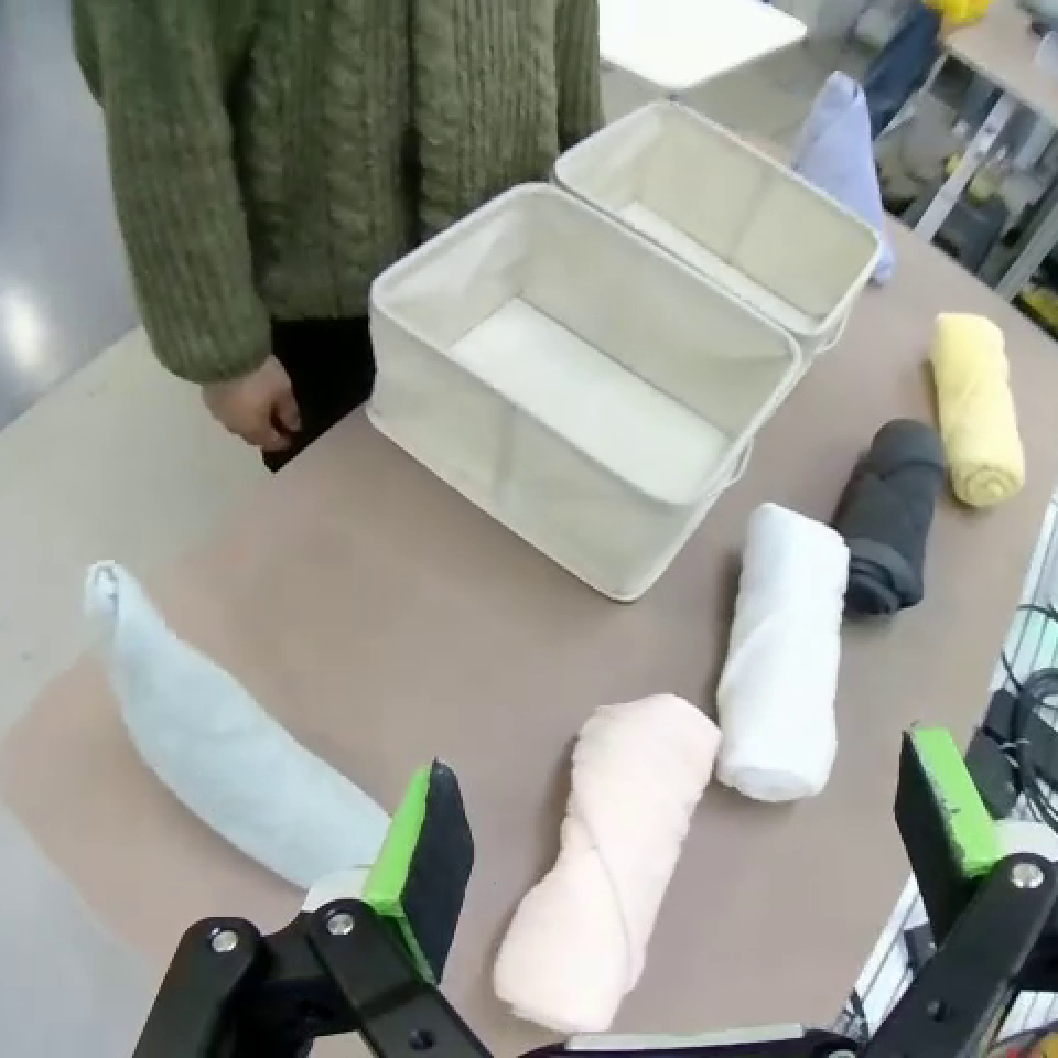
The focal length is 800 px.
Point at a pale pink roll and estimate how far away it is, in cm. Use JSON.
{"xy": [571, 953], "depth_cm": 42.0}
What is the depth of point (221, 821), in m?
0.415
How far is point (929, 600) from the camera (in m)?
0.703
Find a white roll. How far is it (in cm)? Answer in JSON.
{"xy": [779, 684], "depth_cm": 54.1}
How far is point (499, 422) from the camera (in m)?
0.543
